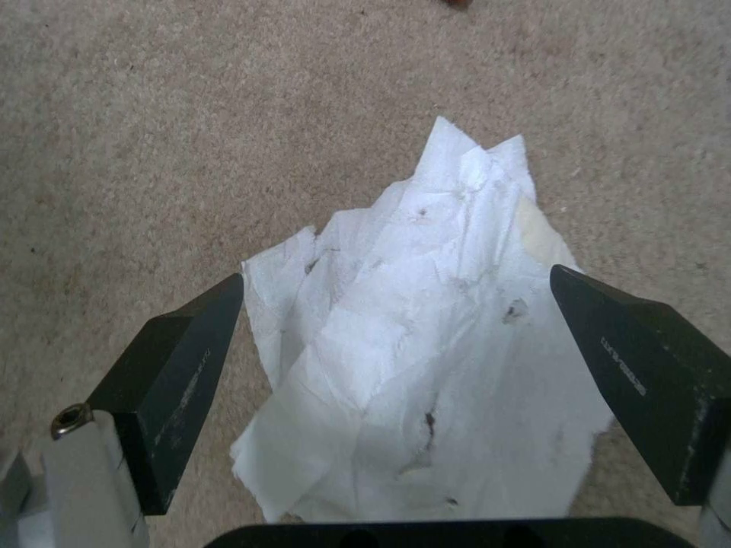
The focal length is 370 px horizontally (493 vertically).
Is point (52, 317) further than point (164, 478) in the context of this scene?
Yes

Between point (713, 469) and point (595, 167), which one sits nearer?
point (713, 469)

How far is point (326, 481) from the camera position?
0.397 feet

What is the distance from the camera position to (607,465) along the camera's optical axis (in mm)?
129

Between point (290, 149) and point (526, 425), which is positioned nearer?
point (526, 425)

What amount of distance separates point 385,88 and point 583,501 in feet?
0.491

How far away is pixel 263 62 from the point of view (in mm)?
181

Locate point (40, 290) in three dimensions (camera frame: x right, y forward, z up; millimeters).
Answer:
(-140, 157, -5)

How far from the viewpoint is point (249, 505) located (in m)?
0.132

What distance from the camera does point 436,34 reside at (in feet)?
0.587

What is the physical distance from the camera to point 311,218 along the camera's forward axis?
0.528 ft

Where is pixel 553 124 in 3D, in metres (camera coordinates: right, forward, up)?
(0.084, 0.165, 0.051)

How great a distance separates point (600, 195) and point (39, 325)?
0.240 m

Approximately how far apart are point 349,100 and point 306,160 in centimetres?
3.0

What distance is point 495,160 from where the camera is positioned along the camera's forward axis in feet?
0.494

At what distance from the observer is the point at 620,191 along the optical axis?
15.5cm

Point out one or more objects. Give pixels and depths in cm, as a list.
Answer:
- crumpled white paper (411, 343): 13.1 cm

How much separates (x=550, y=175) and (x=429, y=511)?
4.52 inches
